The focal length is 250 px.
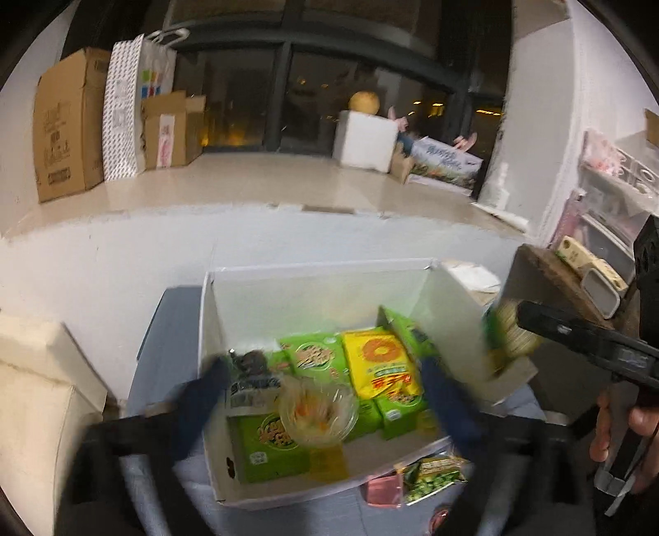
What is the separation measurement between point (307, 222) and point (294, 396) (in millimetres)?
271

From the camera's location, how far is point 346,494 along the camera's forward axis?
17.9cm

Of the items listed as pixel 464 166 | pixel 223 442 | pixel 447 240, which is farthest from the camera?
pixel 464 166

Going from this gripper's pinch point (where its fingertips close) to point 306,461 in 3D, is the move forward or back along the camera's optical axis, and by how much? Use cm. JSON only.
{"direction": "forward", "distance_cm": 5.9}

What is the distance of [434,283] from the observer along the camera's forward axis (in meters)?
0.324

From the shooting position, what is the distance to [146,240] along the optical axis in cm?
33.9

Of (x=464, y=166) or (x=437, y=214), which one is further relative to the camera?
(x=464, y=166)

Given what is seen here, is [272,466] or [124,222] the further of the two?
[124,222]

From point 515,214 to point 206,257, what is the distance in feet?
2.793

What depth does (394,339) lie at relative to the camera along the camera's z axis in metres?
0.311

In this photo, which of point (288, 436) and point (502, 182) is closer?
point (288, 436)

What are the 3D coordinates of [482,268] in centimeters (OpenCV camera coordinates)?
(26.6, -2.8, 36.9)

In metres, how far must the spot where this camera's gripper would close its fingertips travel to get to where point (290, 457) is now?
0.139

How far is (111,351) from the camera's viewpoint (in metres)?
0.457

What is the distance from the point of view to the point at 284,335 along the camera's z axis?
31.0cm

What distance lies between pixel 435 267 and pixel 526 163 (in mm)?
634

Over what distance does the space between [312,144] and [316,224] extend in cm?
58.5

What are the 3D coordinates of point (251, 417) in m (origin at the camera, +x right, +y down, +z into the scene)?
(-0.071, 0.128, 0.214)

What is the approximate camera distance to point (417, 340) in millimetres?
311

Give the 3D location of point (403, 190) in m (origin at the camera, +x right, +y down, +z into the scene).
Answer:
(0.199, -0.242, 0.595)

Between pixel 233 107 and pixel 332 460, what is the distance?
953 mm

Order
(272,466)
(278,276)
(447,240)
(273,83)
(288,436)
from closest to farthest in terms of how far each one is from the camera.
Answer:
(272,466) → (288,436) → (278,276) → (447,240) → (273,83)

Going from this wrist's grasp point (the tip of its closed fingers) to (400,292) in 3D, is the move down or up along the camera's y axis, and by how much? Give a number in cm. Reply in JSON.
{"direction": "up", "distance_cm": 2.5}

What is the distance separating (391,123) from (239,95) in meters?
0.512

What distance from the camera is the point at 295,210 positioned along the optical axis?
1.249 ft

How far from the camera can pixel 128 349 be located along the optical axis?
46.4 centimetres

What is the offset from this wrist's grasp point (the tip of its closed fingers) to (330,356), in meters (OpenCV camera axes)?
(0.006, 0.048, 0.159)
